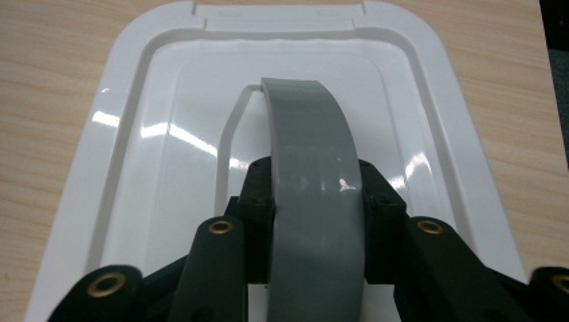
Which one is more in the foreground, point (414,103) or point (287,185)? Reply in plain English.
Point (287,185) is closer to the camera.
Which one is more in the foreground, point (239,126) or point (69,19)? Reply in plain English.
Point (239,126) is closer to the camera.
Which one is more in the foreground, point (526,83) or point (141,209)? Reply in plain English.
Point (141,209) is closer to the camera.
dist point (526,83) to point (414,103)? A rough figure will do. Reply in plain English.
About 6cm, straight-line.
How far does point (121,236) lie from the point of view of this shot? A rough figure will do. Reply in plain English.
It's 12cm away.
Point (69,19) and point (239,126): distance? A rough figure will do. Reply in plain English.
Best guess: 13cm.
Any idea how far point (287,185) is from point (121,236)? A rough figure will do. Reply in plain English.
~8cm
